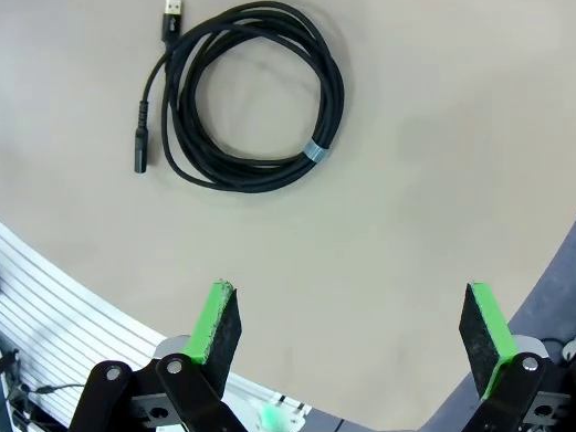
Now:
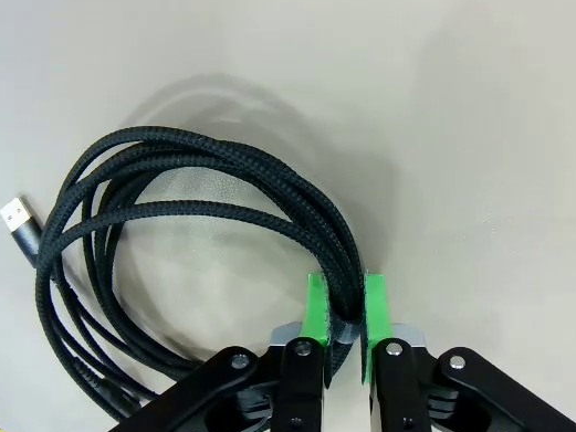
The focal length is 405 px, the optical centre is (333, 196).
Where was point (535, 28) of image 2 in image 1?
[472, 48]
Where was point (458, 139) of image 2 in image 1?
[417, 87]
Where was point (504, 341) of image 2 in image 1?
[416, 220]
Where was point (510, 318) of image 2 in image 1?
[422, 204]
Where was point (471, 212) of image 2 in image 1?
[414, 127]
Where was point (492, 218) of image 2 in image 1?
[425, 134]
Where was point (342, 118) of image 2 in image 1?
[366, 59]
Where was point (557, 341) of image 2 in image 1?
[450, 237]
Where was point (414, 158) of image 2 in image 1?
[394, 89]
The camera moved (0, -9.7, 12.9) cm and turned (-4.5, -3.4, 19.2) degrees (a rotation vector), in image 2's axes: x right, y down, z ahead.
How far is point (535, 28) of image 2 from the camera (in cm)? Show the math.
In image 1: (472, 48)
Lens distortion: too large to triangulate
Depth ≈ 12.2 cm
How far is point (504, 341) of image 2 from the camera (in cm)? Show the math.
In image 1: (416, 220)
Lens distortion: too large to triangulate
Depth ≈ 16.7 cm
